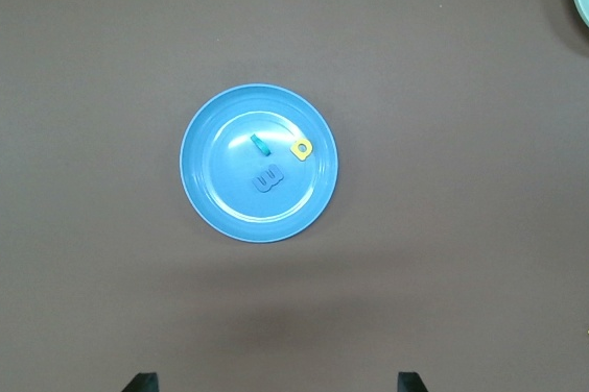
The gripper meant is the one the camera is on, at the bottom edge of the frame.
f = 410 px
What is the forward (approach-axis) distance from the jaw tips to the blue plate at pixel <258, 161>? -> 0.370 m
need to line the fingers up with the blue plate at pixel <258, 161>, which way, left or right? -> Left
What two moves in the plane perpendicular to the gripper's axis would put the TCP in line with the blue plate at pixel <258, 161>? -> 0.050 m left, 0.118 m up
